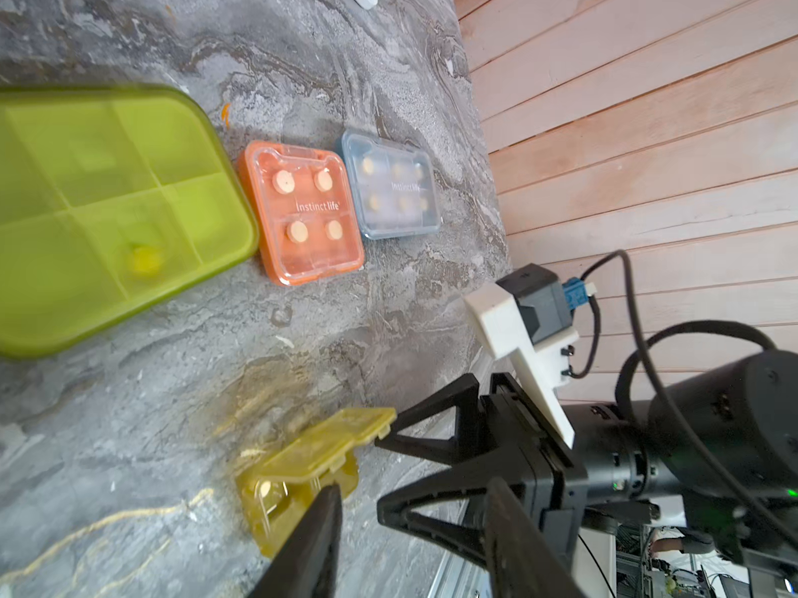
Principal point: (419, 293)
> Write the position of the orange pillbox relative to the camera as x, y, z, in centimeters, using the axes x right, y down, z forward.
[-6.3, -6.1, 17.6]
